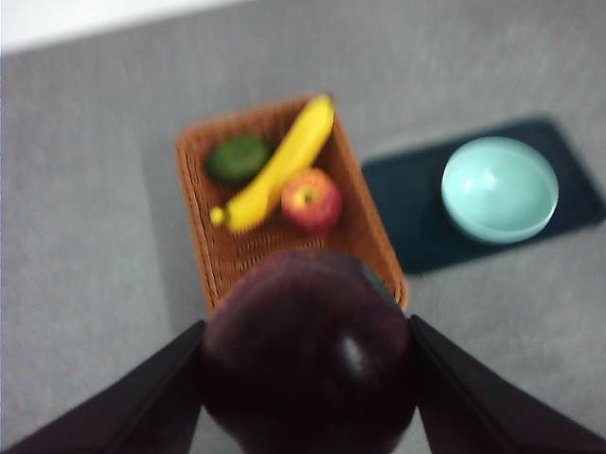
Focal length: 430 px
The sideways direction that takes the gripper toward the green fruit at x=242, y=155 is left.
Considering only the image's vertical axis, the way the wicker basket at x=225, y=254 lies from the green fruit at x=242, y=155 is down.
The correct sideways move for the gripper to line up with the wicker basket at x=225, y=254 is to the left.
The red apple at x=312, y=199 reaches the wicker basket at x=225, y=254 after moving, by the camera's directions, 9.8 centimetres to the left, 6.1 centimetres down and 3.1 centimetres forward.
